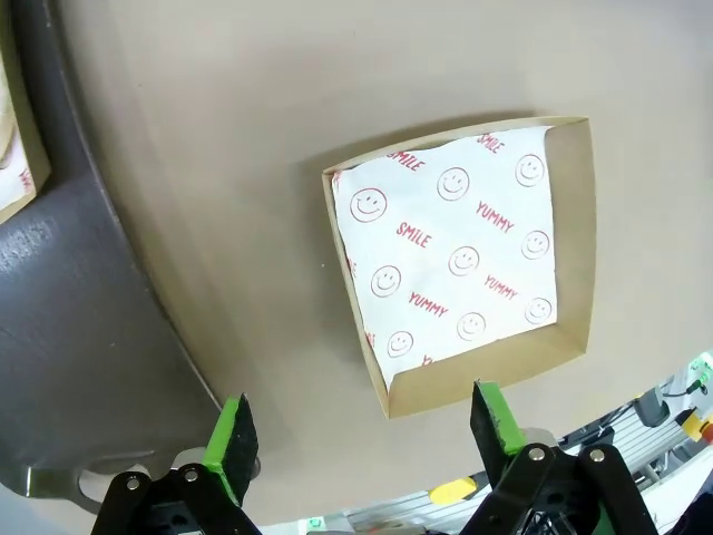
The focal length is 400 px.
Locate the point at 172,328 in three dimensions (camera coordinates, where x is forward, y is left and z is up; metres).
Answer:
(0.207, 0.102, -0.031)

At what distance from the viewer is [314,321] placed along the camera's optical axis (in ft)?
0.72

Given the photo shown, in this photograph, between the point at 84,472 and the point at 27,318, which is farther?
the point at 84,472

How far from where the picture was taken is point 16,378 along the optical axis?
211 mm

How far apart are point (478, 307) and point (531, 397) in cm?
10.0

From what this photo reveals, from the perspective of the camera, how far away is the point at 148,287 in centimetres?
19.6

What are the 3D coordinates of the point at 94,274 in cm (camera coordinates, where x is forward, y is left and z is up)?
(19.0, 14.4, -0.1)

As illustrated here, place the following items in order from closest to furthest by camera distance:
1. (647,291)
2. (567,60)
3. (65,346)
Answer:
(567,60) → (65,346) → (647,291)

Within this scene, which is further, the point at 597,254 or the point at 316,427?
the point at 316,427

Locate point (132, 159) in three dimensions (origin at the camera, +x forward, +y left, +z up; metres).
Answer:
(0.173, 0.110, 0.056)

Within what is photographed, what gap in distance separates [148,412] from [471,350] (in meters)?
0.21

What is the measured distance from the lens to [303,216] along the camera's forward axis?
0.643 ft

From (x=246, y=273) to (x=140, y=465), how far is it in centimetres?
18.5

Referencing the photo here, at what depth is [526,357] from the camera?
9.02 inches

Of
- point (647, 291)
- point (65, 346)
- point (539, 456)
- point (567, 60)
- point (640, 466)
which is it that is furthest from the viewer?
point (640, 466)

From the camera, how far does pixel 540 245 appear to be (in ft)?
0.72

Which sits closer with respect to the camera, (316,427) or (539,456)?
(539,456)

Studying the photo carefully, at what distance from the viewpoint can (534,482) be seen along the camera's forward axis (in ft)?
0.26

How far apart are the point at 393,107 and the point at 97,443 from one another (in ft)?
0.99

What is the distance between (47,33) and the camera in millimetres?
135

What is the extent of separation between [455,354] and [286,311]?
0.348 ft

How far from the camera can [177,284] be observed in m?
0.20

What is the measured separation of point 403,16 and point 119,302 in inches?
8.24
